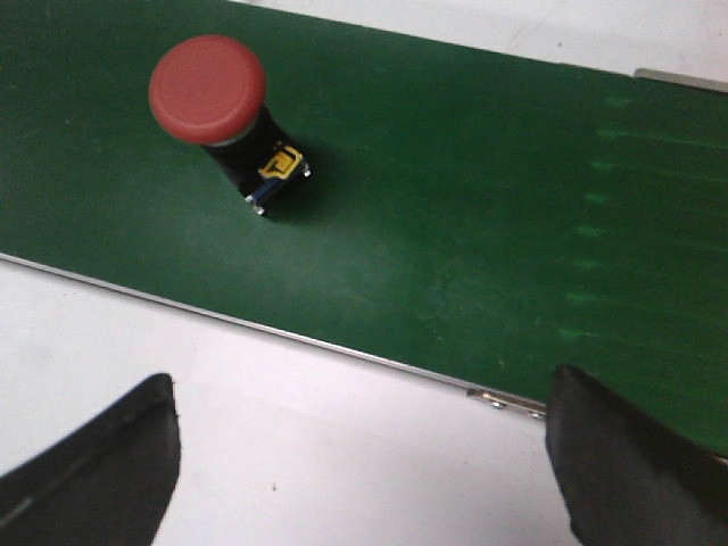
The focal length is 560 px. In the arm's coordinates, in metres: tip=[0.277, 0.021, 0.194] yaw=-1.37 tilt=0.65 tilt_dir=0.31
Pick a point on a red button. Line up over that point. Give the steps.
Red button: at (208, 82)
Where the gripper would land: (404, 419)
Gap right in the picture ≈ -0.049 m
Gap up in the picture ≈ 0.099 m
Picture right, in the arm's axes = (cos(yaw), sin(yaw)) = (cos(-1.37), sin(-1.37)) = (0.199, -0.980)
Picture up, in the arm's axes = (-sin(yaw), cos(yaw)) = (0.980, 0.199)
Move = gap right * picture right + gap up * picture up = -0.049 * (0.199, -0.980) + 0.099 * (0.980, 0.199) = (0.087, 0.068) m
Target = tip + move = (0.277, 0.021) + (0.087, 0.068) = (0.364, 0.089) m
Distance to move = sqrt(0.087^2 + 0.068^2) = 0.110 m
Lined up before the move (within 0.02 m)? 0.110 >= 0.02, so no
